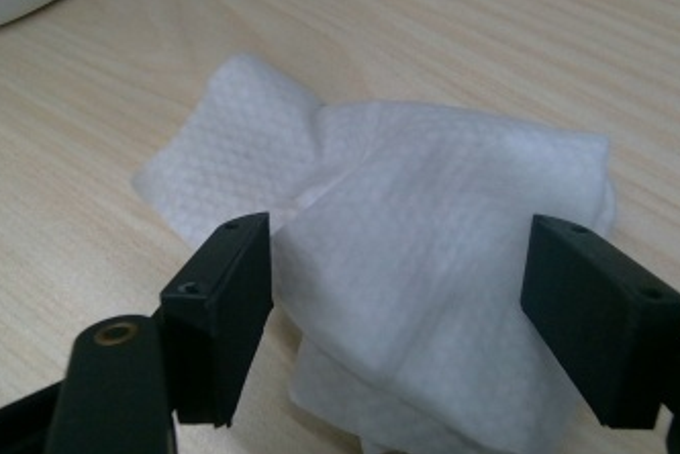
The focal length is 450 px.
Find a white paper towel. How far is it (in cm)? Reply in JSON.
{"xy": [401, 187], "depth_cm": 9.4}
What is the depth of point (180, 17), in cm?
13.9
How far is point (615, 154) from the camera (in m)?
0.120
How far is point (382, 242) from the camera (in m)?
0.090
